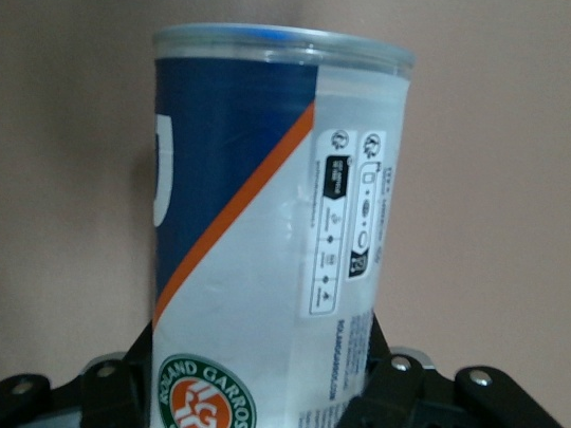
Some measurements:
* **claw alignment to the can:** Right 0.7 cm; up 8.0 cm.
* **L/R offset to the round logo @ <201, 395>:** Left 1.3 cm.
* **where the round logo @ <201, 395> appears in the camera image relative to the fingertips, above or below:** Below.
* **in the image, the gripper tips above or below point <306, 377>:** Above.
